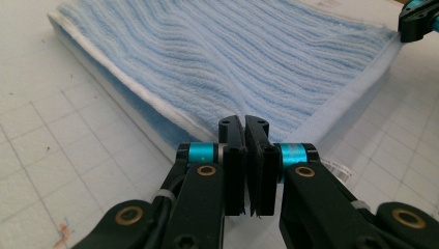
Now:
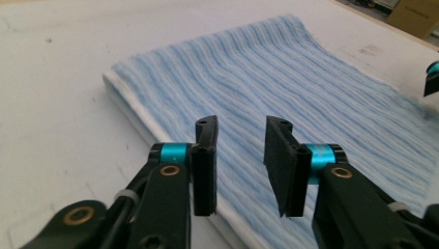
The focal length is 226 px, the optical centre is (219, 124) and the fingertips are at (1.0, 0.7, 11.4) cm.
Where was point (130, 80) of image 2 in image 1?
[70, 15]
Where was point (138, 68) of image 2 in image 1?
[79, 6]
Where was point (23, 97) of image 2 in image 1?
out of view
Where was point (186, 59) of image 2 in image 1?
[132, 1]
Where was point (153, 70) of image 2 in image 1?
[96, 7]
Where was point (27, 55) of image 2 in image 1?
out of view
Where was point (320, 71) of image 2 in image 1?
[265, 16]
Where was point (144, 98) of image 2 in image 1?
[85, 29]
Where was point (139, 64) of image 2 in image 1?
[80, 3]
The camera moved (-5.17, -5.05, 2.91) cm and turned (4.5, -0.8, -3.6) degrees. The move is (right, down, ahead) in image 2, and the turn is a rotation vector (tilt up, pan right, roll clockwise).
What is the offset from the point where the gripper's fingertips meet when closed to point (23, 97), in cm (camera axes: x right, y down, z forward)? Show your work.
Same point in image 1: out of view, so can't triangulate
Depth by eye ≈ 17.2 cm
Right of the camera ≈ -15.2 cm
Down from the camera ≈ -2.1 cm
Offset = (right, down, depth) - fingertips = (-15.2, -2.1, 17.2) - (1.0, 0.7, 11.4) = (-16.2, -2.8, 5.8) cm
Between the fingers? no
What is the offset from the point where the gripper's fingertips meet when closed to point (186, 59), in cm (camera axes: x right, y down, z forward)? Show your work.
Same point in image 1: (132, 1)
Lens distortion: small
Corrected for the turn = (132, 1) rotated by (-4.5, 0.8, 3.6) degrees = (146, 19)
Parallax in x = 146 - 186 = -40 px
Pixels from centre = 146 - 219 = -73 px
Depth = (focal length · move right - pixels from centre · move ahead) / parallax = (226 · (-5.17) - (-73) · 2.91) / (-40) = (-1168.42 - (-212.43)) / (-40) = -955.99 / (-40) = 23.9 cm
Right of the camera = (x - centre x) · depth / focal length = (186 - 219) · 23.9 / 226 = -3.5 cm
Down from the camera = (y - centre y) · depth / focal length = (59 - 124) · 23.9 / 226 = -6.9 cm
Offset = (right, down, depth) - fingertips = (-3.5, -6.9, 23.9) - (1.0, 0.7, 11.4) = (-4.5, -7.6, 12.5) cm
Between the fingers? no
